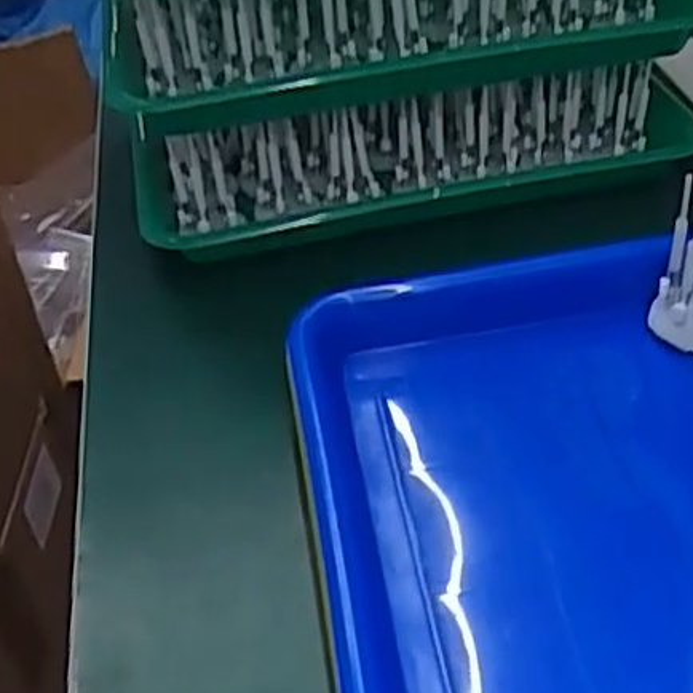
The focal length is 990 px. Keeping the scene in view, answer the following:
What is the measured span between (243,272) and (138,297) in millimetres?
76

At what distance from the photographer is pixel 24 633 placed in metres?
0.73

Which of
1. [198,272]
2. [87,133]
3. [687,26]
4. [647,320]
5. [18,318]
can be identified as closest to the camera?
[647,320]

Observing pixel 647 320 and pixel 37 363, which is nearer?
pixel 647 320

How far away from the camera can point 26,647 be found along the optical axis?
724 millimetres

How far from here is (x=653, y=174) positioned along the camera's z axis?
564 millimetres

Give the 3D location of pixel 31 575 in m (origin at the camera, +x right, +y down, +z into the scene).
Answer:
(-0.228, 0.167, 0.743)

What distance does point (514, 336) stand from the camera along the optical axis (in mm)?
449

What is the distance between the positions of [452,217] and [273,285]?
4.28 inches

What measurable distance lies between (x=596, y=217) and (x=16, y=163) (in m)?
0.67

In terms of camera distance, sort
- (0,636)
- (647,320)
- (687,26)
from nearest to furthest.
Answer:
(647,320) < (687,26) < (0,636)

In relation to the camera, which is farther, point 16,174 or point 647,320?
point 16,174

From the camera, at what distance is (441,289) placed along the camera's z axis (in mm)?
440

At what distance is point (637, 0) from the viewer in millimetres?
544

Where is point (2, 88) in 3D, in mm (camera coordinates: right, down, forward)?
(-330, -249, 999)

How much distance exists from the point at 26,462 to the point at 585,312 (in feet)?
1.55

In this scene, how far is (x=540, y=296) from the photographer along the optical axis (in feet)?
1.46

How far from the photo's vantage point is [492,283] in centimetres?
44.1

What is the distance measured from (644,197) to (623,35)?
102mm

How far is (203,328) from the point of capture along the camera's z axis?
1.931 feet

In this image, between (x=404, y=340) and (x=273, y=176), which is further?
(x=273, y=176)

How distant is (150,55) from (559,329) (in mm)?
253

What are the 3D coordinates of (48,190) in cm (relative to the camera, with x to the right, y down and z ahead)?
(-29.3, -15.4, 101.7)
